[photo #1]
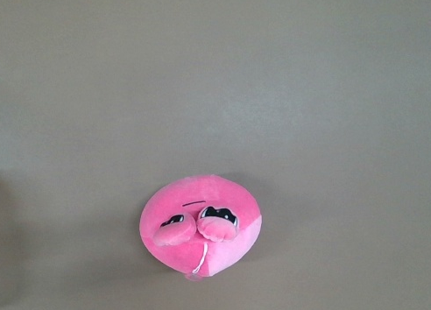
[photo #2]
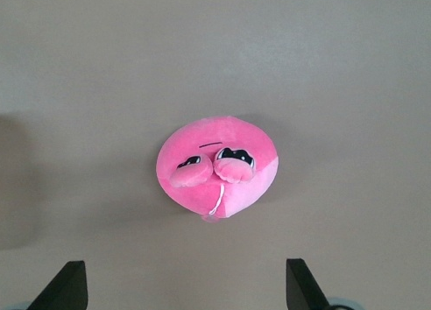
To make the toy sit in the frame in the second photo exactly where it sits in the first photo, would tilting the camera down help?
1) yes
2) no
2
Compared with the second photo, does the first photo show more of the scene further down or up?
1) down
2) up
2
